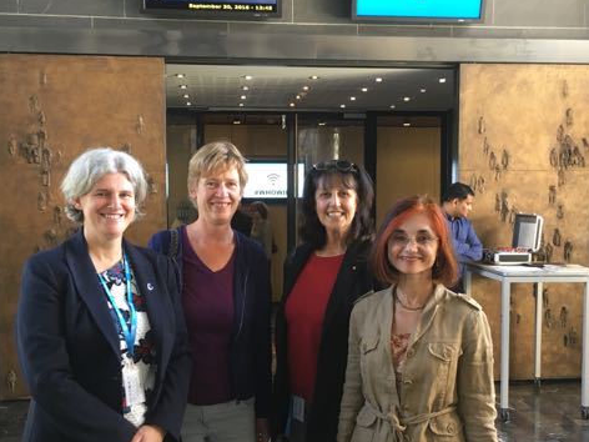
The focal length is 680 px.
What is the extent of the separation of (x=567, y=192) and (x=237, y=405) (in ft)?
15.2

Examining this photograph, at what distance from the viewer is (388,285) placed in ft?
7.09

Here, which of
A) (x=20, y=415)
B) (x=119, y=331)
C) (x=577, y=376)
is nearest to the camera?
(x=119, y=331)

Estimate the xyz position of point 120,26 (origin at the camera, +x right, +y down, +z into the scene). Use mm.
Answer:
(-1408, -1569, 5500)

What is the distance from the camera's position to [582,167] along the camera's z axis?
235 inches

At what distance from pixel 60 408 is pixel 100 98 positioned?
4.20m

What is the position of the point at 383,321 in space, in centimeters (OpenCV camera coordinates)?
(26, 29, 197)

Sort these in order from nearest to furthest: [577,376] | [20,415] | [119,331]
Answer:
1. [119,331]
2. [20,415]
3. [577,376]

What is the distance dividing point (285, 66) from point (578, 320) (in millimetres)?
3471

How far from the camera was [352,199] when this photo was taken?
228cm

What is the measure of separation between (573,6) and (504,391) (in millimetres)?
3391

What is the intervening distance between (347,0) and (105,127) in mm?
2273

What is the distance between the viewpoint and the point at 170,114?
9567 millimetres

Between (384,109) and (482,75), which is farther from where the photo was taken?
(384,109)

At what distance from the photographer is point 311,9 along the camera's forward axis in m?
5.69

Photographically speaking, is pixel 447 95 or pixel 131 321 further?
pixel 447 95

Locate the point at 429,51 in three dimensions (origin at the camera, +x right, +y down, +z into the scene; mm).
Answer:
(1148, -1433, 5750)

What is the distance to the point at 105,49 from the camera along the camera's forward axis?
5.47 meters

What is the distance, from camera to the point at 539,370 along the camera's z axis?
5724mm

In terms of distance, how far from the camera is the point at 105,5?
547cm

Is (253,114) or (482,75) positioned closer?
(482,75)

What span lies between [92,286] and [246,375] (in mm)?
656

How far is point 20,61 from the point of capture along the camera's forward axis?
538 centimetres
